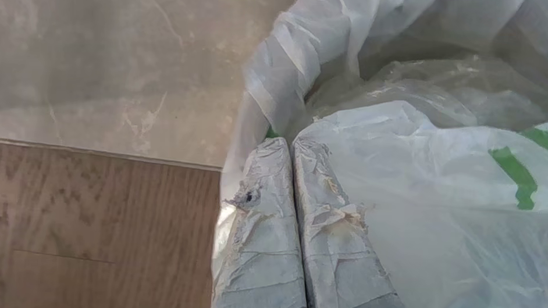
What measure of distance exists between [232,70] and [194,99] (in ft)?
0.197

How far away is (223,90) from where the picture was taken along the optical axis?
46.3 cm

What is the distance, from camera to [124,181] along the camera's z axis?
0.444 metres

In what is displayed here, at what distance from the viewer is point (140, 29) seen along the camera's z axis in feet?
1.549

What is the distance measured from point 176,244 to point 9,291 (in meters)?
0.208

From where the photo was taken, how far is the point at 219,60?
1.539 ft

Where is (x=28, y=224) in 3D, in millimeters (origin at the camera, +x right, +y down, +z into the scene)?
(-297, 85, 434)

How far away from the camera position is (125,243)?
17.07 inches

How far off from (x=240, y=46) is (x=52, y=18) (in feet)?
0.796

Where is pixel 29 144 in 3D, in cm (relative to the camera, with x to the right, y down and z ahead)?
(-30.1, -1.1, 44.8)

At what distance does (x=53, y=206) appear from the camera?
438mm

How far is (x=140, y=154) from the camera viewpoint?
0.448 m

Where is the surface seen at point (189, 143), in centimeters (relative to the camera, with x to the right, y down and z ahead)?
(-10.3, -1.2, 45.2)

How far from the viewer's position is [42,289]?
0.424 metres

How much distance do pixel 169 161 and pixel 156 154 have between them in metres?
0.019

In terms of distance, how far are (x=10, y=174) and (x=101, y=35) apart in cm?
20.4

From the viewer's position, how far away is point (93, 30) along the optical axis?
1.542ft

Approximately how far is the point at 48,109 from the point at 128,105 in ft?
0.329
